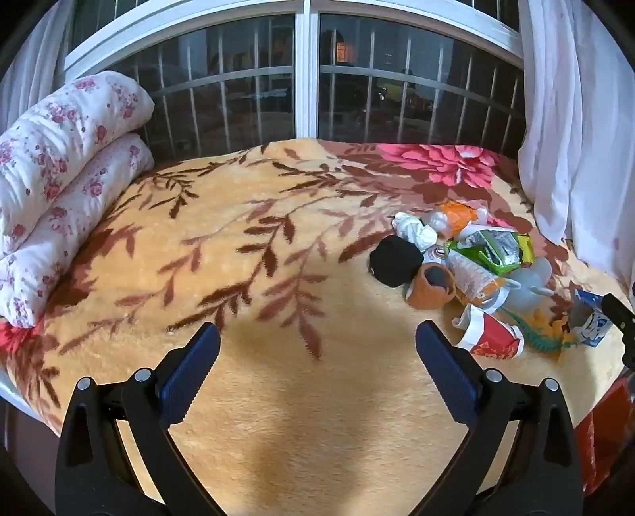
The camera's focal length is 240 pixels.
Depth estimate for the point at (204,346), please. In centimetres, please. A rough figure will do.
9 centimetres
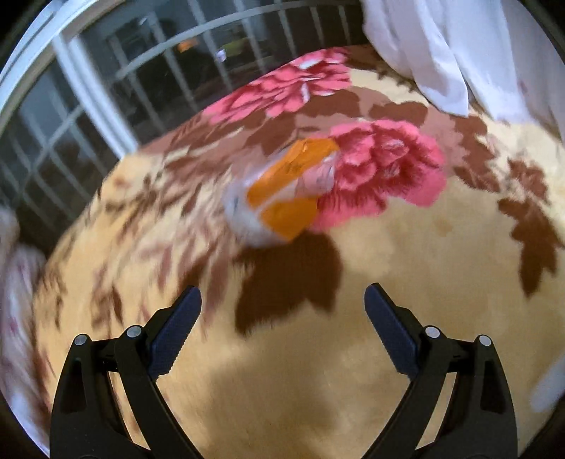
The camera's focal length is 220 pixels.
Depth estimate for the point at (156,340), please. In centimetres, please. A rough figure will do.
6 centimetres
